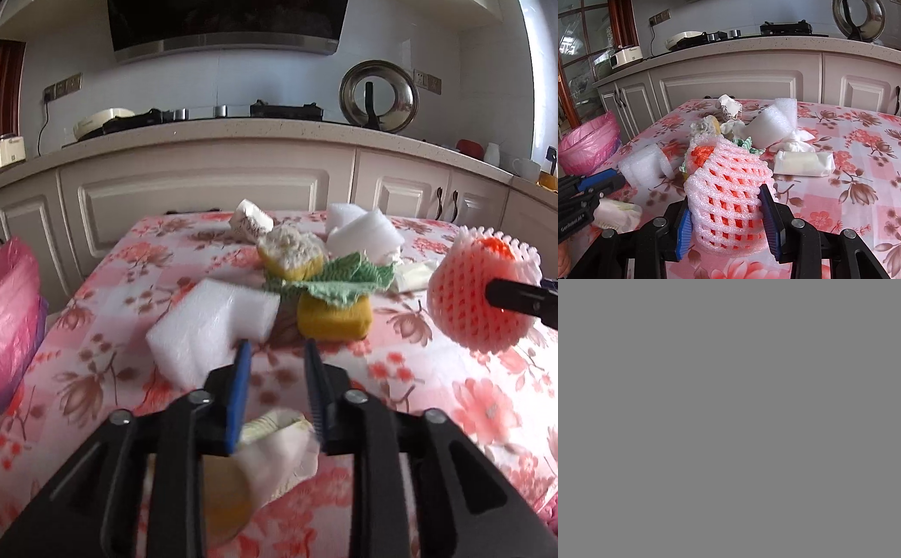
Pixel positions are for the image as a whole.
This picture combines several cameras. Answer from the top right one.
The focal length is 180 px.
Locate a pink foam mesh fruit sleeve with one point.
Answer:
[727,183]

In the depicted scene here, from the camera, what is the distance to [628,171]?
26.7 centimetres

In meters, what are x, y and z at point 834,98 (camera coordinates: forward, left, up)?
(0.466, -0.325, 0.131)

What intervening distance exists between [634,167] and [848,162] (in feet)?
1.202

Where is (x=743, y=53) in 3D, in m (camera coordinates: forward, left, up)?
(0.519, -0.045, 0.276)

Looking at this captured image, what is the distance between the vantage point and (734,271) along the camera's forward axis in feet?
0.491

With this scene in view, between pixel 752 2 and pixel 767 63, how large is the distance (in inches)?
27.43

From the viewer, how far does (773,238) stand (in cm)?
7.2

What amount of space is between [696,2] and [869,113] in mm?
1247

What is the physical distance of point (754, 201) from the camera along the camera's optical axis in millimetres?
101

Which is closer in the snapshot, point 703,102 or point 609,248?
point 609,248

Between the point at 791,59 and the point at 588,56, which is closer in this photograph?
the point at 791,59

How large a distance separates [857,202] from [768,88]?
1.471ft

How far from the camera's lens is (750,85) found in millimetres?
579

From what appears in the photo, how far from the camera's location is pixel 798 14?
2.558 ft

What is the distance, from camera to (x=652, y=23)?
1.212 metres

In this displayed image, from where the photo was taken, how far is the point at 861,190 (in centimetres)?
20.0

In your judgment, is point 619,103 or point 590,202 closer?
point 590,202
